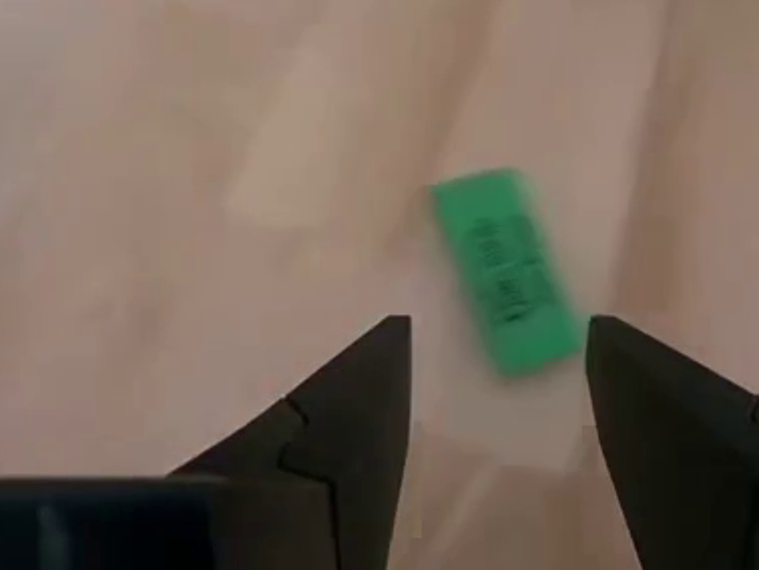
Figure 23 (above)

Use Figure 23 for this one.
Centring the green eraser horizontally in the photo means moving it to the left.
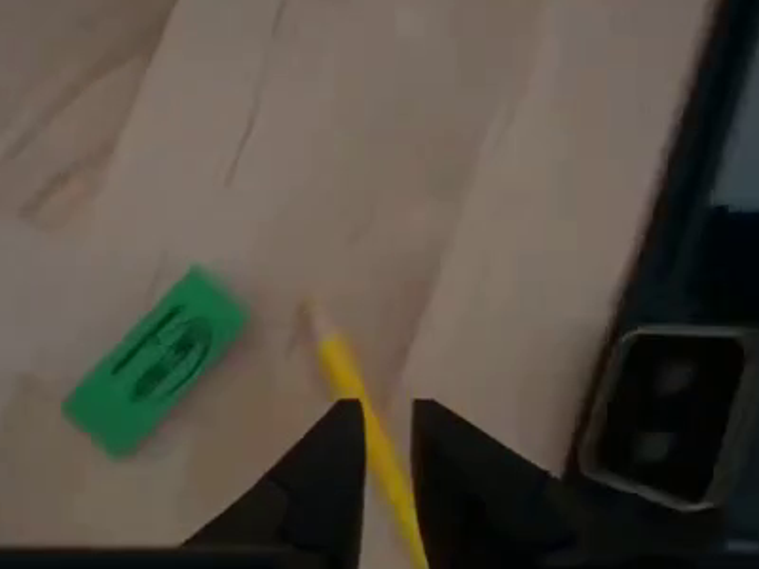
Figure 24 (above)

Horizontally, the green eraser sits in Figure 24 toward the left.
